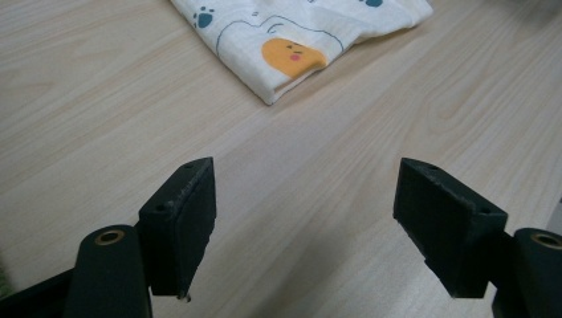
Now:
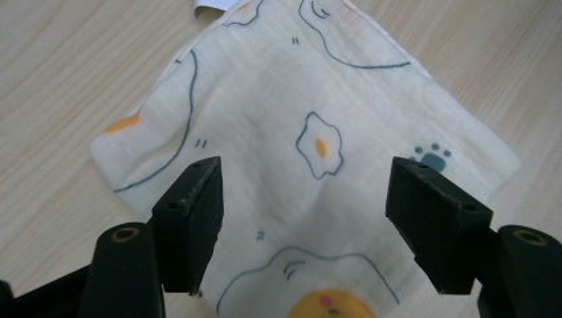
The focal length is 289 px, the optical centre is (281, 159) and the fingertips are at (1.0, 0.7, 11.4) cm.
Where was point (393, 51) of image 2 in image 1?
out of view
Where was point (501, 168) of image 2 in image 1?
[417, 6]
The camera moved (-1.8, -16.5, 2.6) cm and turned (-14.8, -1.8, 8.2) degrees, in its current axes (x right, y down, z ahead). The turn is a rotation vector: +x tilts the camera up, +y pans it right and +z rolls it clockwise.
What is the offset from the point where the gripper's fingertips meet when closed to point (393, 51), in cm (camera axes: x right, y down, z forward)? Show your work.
Match in image 1: out of view, so can't triangulate
Depth by eye ≈ 15.0 cm
Right of the camera = (x - centre x) × depth / focal length = (393 - 281) × 15.0 / 289 = 5.8 cm
Down from the camera = (y - centre y) × depth / focal length = (51 - 159) × 15.0 / 289 = -5.6 cm
From the fingertips = (right, down, depth) - fingertips = (5.8, -5.6, 15.0) - (1.0, 0.7, 11.4) = (4.8, -6.3, 3.6) cm
Would the fingertips close on that exact spot? no
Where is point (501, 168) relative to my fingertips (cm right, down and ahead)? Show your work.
Match in image 1: (417, 6)
Lens distortion: small
Without the rotation = (417, 6) rotated by (14.8, 1.8, -8.2) degrees = (424, -136)
Shift in y = -136 - 168 = -304 px
Pixels from centre = -136 - 159 = -295 px
Depth = (focal length × move down - pixels from centre × move ahead) / shift = (289 × (-16.5) - (-295) × 2.6) / (-304) = (-4768.5 - (-767)) / (-304) = -4001.5 / (-304) = 13.2 cm
Right of the camera ≈ 10.2 cm
Down from the camera ≈ 0.4 cm
From the fingertips = (right, down, depth) - fingertips = (10.2, 0.4, 13.2) - (1.0, 0.7, 11.4) = (9.2, -0.3, 1.8) cm
Would the fingertips close on that exact spot? no
